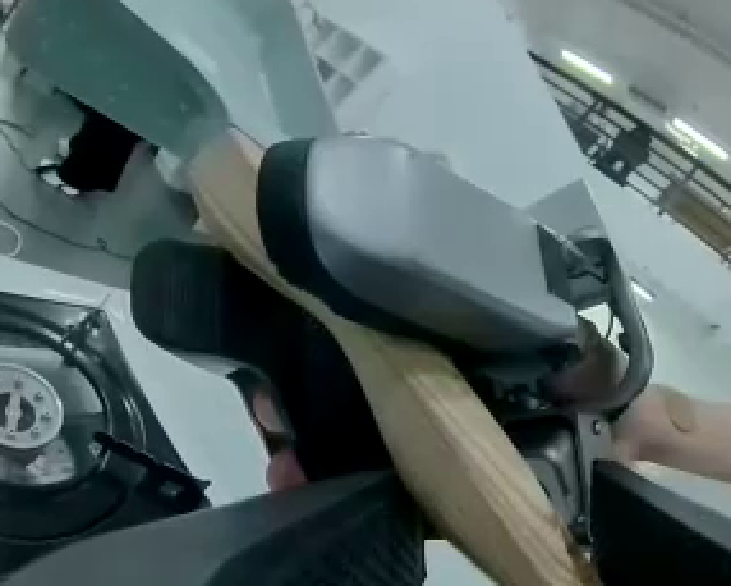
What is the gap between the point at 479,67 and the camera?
2690 mm

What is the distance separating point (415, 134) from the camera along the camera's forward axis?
285.9 centimetres

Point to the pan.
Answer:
(149,24)

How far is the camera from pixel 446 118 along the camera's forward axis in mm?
2762

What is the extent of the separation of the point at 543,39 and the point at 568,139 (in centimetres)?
639.4

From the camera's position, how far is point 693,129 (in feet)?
16.51

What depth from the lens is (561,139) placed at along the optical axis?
7.782ft

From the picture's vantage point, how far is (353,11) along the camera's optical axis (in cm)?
330.8

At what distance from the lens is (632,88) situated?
18.677 ft

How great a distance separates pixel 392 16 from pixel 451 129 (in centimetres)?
139.0

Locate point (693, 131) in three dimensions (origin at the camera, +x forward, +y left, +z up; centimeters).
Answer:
(501.4, -580.9, 307.7)

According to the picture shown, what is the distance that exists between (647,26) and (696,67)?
109.0 centimetres

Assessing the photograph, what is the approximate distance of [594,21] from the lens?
17.198 ft

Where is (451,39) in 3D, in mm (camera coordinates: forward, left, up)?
(2829, -577, 2108)
